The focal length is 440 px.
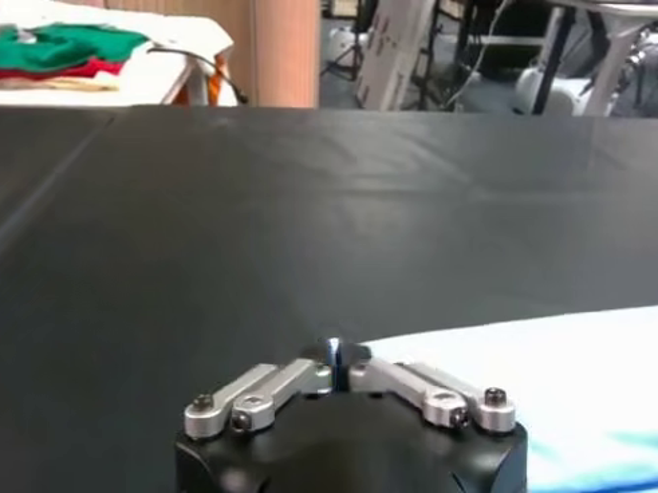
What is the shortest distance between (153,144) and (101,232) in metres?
0.14

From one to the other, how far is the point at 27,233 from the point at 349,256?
22.1 centimetres

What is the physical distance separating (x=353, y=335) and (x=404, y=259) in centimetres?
7.3

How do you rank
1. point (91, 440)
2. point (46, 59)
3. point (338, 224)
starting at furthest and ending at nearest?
point (46, 59), point (338, 224), point (91, 440)

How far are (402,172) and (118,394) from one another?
0.27 metres

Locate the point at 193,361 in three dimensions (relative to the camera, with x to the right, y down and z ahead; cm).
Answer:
(-6.7, 5.7, 21.6)

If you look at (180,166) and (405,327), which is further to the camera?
(180,166)

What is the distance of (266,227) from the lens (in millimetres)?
307

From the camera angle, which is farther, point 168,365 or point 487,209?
point 487,209

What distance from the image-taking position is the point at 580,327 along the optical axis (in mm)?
234

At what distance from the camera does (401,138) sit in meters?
0.42

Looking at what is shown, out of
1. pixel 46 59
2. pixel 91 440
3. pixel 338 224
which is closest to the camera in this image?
pixel 91 440

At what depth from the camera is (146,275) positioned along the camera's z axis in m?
0.27

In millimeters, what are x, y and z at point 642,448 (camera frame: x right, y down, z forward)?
(129, 83, 182)

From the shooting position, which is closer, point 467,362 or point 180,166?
point 467,362

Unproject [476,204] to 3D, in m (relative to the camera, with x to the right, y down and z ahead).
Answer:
(0.111, -0.032, 0.335)

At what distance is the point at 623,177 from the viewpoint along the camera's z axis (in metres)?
0.37

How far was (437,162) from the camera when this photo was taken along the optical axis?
386mm

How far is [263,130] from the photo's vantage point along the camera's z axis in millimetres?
435

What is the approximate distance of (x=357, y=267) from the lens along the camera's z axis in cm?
27.6

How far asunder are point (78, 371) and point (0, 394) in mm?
33

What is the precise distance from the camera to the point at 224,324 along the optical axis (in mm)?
235

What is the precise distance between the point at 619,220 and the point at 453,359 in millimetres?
182
